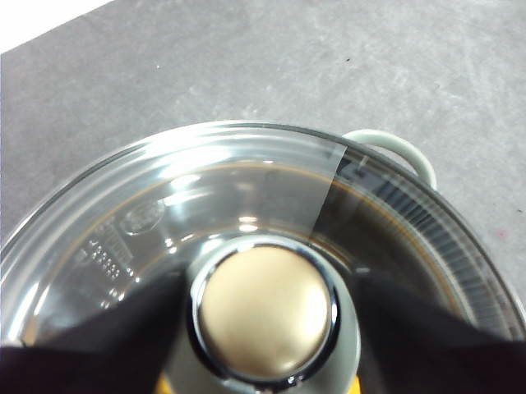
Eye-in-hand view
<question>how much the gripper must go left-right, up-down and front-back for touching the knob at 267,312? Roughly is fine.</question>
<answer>0mm to the left, 0mm down and 22mm back to reach the knob at 267,312.</answer>
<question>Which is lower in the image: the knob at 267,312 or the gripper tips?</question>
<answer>In the image, the knob at 267,312 appears lower than the gripper tips.</answer>
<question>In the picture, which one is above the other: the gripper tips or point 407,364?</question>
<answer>The gripper tips appear above point 407,364 in the picture.</answer>
